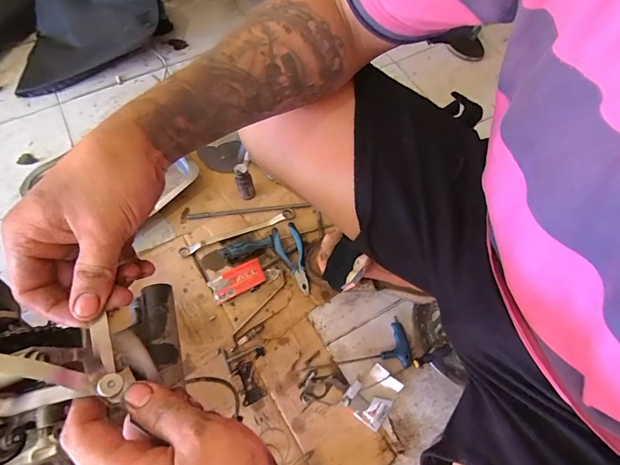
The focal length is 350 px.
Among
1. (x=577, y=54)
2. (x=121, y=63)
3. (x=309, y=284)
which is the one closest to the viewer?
(x=577, y=54)

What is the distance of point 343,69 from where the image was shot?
0.334 meters

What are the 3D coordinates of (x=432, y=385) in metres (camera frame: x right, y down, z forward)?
(0.232, 0.290, 0.668)

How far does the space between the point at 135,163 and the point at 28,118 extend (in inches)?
41.03

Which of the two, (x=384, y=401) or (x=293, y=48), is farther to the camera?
(x=384, y=401)

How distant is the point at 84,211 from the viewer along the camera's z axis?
0.206m

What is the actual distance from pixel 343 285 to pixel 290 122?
0.360 metres

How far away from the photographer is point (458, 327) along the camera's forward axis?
1.201 feet

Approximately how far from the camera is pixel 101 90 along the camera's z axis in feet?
3.340

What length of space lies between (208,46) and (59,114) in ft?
1.640

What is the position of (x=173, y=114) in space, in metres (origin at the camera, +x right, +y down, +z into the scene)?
(-0.096, -0.083, 0.248)

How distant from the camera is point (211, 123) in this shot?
27.6 centimetres

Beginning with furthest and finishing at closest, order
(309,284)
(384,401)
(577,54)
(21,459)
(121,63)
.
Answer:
(121,63), (309,284), (384,401), (21,459), (577,54)

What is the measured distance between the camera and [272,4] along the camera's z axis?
0.297 meters

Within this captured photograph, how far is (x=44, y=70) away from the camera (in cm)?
109.9

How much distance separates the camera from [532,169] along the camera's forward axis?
0.813ft

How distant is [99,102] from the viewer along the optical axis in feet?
3.288

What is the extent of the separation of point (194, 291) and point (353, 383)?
14.45 inches

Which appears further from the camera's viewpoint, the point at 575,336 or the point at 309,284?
the point at 309,284

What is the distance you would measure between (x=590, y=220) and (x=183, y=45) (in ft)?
4.056

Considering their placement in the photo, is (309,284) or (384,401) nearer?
(384,401)

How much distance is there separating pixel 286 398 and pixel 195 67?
0.581 metres

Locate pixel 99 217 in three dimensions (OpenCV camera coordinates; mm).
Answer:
(-124, -9, 207)
